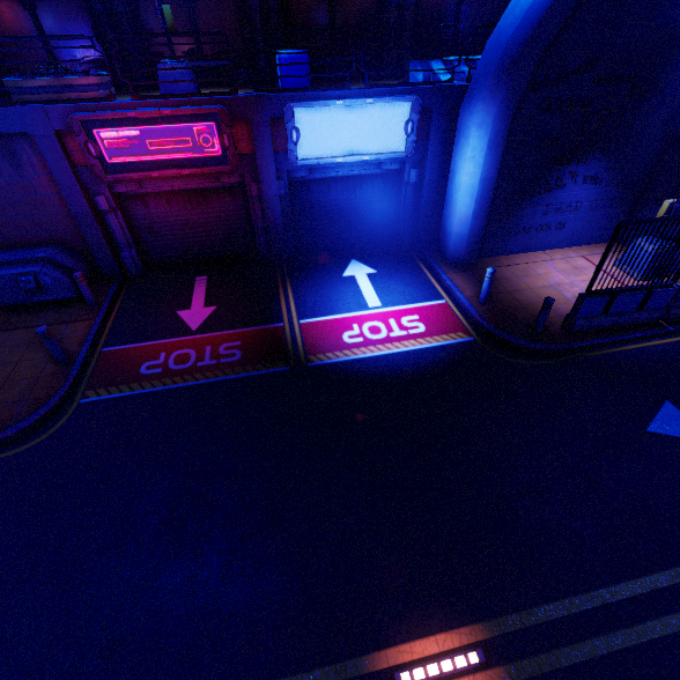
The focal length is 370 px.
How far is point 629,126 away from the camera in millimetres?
10615

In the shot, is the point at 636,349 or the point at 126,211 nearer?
the point at 636,349

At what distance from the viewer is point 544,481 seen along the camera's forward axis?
6.55 m

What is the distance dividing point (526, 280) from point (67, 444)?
12.5 meters

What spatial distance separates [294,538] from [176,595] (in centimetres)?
183

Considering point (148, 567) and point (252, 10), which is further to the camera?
point (252, 10)

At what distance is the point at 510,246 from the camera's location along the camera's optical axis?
489 inches

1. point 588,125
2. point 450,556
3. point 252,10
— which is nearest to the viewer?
point 450,556

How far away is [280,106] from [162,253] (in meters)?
6.16

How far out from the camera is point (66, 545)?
5.96 metres

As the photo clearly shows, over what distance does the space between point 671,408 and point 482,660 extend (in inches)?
260

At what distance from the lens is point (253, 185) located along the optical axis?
1140 cm

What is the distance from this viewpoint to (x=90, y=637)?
502 centimetres

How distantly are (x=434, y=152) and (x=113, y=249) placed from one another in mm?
10437

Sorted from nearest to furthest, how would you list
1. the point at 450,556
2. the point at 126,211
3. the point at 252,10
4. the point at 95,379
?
1. the point at 450,556
2. the point at 95,379
3. the point at 126,211
4. the point at 252,10

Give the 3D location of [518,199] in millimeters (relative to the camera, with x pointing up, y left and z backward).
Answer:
(4280, -5474, -11356)

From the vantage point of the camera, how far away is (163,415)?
7.94 metres

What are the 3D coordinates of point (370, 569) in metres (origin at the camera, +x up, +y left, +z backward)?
(-3.51, -0.47, -5.55)

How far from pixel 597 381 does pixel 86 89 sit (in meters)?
14.2

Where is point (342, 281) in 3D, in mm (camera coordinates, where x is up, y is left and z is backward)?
(1855, -105, -11912)

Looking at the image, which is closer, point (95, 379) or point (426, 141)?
point (95, 379)

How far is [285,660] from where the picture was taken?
4.76m

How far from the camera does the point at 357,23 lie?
1440 centimetres
